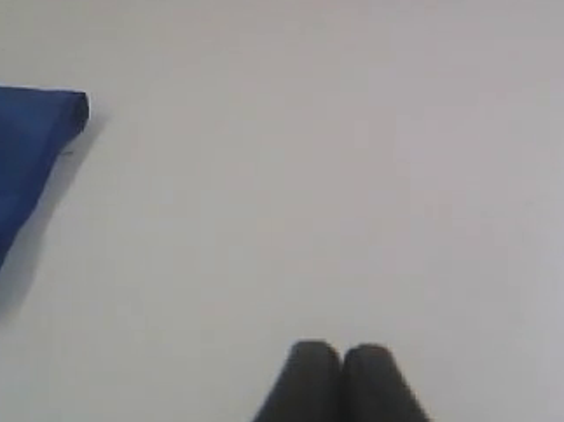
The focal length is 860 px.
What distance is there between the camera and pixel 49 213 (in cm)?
42.7

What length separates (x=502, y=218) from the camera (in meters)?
0.42

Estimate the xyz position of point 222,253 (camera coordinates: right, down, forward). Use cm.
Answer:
(-2.7, 2.0, 40.0)

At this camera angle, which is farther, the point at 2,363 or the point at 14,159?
the point at 14,159

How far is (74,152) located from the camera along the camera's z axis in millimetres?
467

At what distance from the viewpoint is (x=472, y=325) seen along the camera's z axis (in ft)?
1.18

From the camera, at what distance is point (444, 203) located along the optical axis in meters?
0.43

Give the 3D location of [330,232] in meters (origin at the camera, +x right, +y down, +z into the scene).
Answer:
(0.023, 0.010, 0.411)

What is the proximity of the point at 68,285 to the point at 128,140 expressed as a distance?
4.56 inches

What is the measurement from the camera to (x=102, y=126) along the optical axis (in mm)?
488

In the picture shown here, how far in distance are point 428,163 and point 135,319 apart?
0.18m

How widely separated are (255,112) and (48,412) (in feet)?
0.73

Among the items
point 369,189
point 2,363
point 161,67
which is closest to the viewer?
point 2,363

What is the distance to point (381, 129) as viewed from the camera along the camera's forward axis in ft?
1.58

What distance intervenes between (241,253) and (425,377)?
0.11 meters

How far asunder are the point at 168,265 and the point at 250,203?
5.8cm

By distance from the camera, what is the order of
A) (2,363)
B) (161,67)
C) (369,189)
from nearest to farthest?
(2,363), (369,189), (161,67)

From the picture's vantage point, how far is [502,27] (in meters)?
0.58

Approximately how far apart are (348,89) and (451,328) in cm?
20.2

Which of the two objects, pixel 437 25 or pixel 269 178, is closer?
pixel 269 178

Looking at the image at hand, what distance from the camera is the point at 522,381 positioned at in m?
0.34

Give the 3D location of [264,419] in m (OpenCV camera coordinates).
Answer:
(-0.002, 0.023, 0.095)

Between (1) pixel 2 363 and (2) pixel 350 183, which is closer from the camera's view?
(1) pixel 2 363
